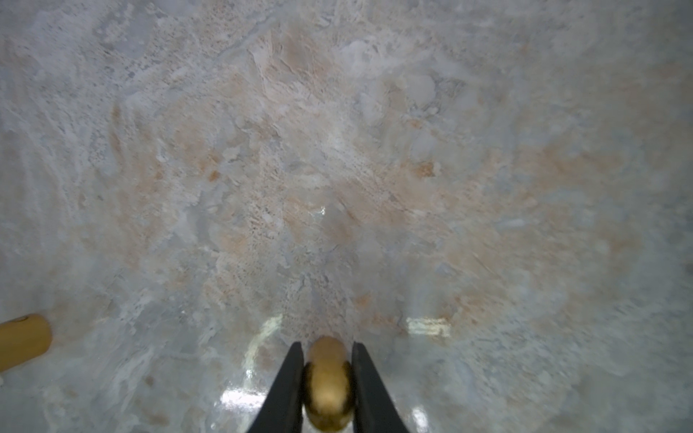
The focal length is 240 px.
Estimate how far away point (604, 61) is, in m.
0.101
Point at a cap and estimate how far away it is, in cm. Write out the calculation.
Location: (327, 383)
Opposite edges: (304, 384), (351, 384)
Size in pixels = 351 − 304 = 47 px
Actual size ≈ 1.5 cm
Distance = focal length × actual size / size in pixels = 240 × 1.5 / 47 = 7.7 cm
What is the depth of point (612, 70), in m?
0.101
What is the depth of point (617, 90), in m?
0.101
